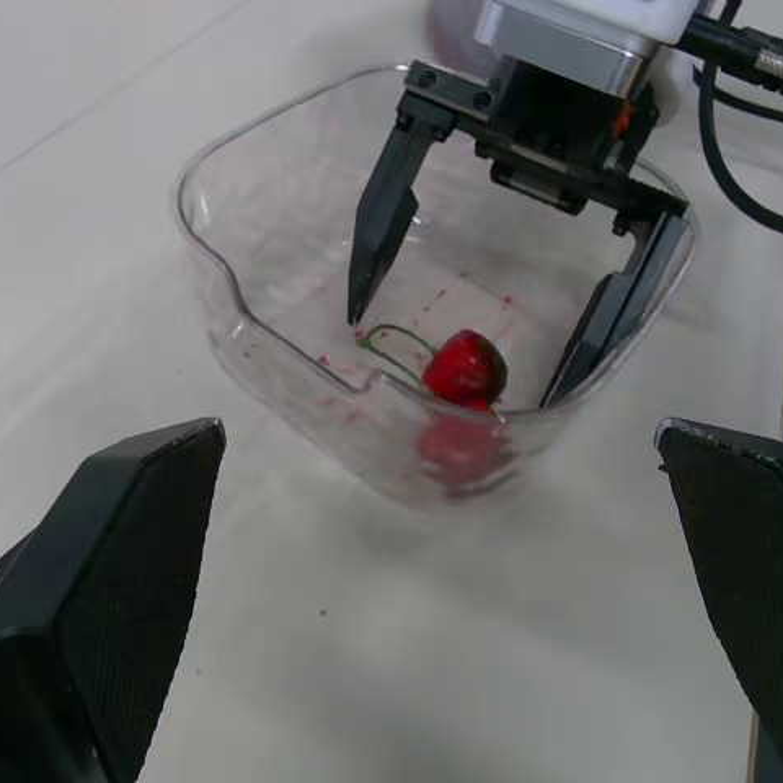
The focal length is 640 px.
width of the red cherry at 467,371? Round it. 3 cm
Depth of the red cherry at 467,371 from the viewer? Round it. 23 cm
